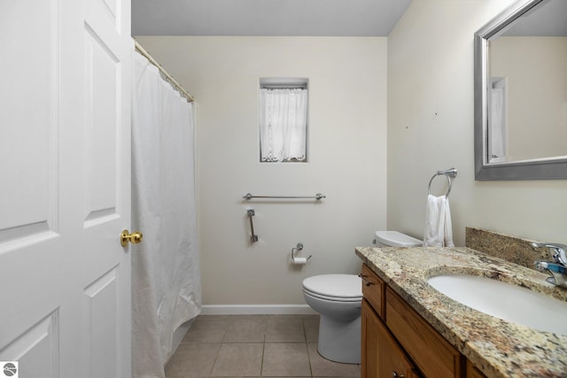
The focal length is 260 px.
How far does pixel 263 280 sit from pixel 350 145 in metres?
1.38

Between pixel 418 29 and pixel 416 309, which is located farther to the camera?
pixel 418 29

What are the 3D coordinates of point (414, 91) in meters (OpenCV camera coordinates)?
(0.89, -0.66, 1.75)

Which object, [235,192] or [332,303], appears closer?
[332,303]

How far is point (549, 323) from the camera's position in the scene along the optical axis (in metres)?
0.68

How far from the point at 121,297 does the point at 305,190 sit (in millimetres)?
1542

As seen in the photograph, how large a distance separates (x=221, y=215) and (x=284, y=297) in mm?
898

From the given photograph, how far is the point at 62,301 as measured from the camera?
2.02 feet

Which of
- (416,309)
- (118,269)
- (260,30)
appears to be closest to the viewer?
(416,309)

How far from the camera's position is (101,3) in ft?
2.61

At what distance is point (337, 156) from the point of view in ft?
7.25

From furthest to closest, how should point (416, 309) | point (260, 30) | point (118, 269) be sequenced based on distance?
point (260, 30) > point (118, 269) > point (416, 309)

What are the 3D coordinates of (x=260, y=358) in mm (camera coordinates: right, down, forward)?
(-150, 1087, 1644)

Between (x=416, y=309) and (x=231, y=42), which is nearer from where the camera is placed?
(x=416, y=309)

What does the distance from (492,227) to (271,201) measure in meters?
1.49

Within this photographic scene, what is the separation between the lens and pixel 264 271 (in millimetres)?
2217

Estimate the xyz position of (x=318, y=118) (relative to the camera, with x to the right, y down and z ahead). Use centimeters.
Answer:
(30, -61, 220)

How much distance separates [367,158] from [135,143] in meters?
1.74

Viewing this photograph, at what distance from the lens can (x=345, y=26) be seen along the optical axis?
80.2 inches

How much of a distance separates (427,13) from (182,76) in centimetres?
185

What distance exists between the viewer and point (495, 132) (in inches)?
42.5

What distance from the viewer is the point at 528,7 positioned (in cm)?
93

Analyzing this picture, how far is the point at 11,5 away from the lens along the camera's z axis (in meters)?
0.49
